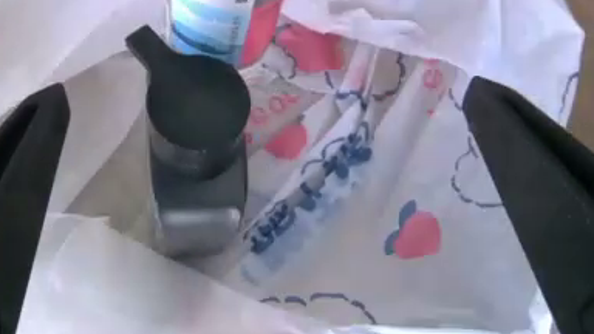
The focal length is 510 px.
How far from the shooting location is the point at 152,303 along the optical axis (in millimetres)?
206

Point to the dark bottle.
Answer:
(194, 141)

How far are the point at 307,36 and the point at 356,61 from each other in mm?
34

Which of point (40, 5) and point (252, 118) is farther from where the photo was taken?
point (252, 118)

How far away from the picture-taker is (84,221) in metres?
0.242

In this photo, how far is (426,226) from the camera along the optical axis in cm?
27.3

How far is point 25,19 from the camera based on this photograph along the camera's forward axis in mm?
232

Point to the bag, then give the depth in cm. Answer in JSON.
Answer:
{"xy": [412, 217], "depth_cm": 27.7}

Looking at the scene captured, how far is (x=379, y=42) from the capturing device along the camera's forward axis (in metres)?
0.295

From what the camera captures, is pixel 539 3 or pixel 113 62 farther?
pixel 113 62

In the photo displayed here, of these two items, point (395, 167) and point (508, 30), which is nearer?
point (508, 30)

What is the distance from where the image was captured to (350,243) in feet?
0.925

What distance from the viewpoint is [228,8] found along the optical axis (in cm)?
19.3

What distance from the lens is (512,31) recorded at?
0.223 m

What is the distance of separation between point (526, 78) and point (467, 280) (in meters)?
0.096

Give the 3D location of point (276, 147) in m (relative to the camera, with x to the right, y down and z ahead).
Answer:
(-0.012, -0.012, 0.290)

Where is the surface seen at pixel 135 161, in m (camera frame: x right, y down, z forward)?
(-0.087, -0.003, 0.262)

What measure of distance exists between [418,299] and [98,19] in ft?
0.710

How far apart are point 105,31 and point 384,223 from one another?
184mm
